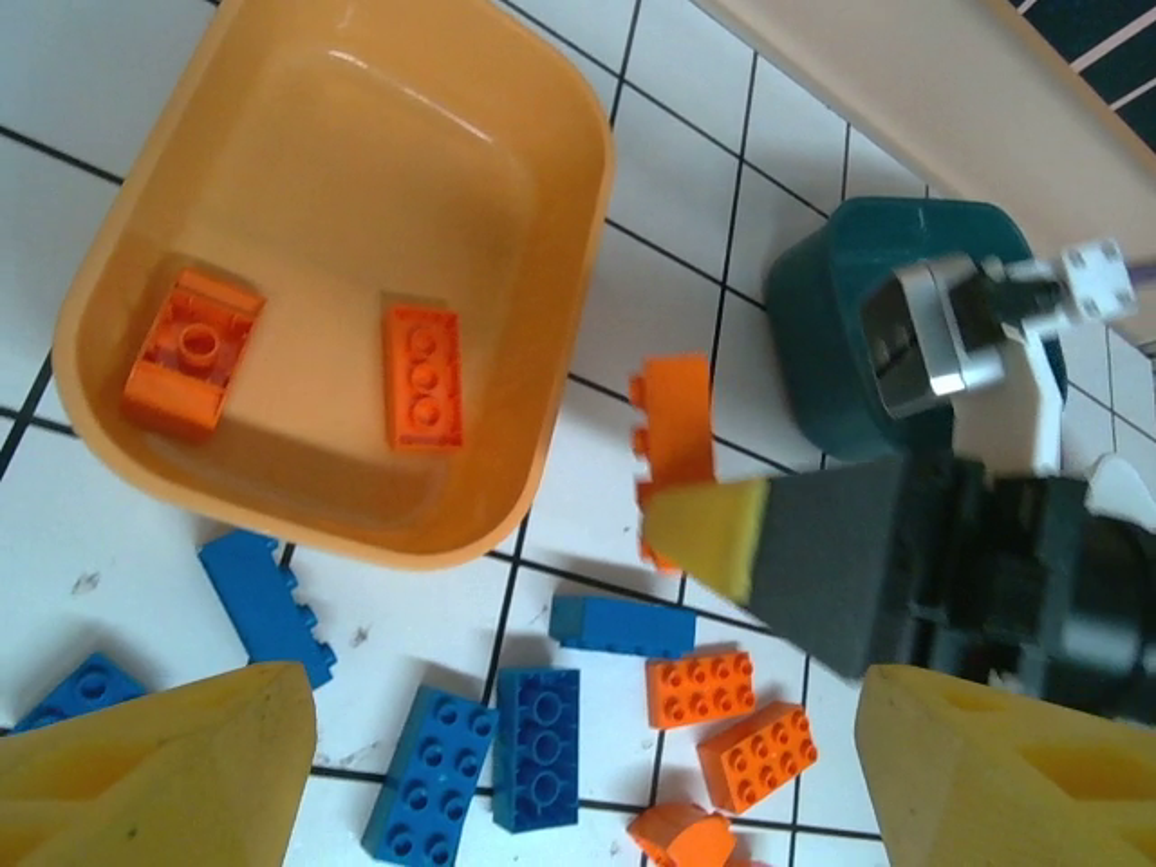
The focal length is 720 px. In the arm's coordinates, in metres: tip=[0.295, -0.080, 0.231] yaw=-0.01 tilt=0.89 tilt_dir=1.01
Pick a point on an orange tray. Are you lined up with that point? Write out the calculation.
Orange tray: at (326, 183)
Going straight down, the gripper lands at: (287, 651)
Gap right in the image ≈ 0.001 m
Gap up in the image ≈ 0.201 m
Image right, in the arm's axes = (cos(yaw), sin(yaw)) = (cos(-0.01), sin(-0.01)) = (1.000, -0.010)
Image up, in the arm's axes = (-sin(yaw), cos(yaw)) = (0.010, 1.000)
Move = gap right * image right + gap up * image up = 0.001 * (1.000, -0.010) + 0.201 * (0.010, 1.000) = (0.003, 0.201) m
New position = tip + move = (0.295, -0.080) + (0.003, 0.201) = (0.298, 0.121) m
Distance to move = sqrt(0.003^2 + 0.201^2) = 0.201 m
Lined up (within 0.02 m)? 0.201 >= 0.02, so no
